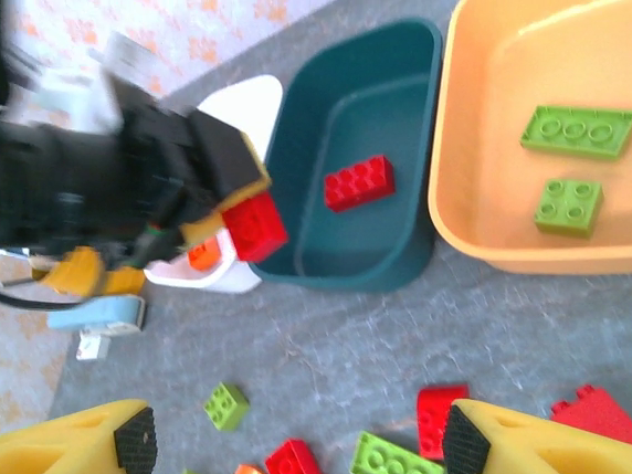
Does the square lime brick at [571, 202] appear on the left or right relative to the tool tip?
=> right
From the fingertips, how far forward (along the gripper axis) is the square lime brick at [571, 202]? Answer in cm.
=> 19.5 cm
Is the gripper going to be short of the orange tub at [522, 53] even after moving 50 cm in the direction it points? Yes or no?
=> no
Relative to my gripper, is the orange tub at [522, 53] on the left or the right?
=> right
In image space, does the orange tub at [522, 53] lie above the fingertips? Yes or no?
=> yes
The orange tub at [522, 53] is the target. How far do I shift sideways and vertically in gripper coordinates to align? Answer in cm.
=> 18.7 cm right, 6.9 cm up
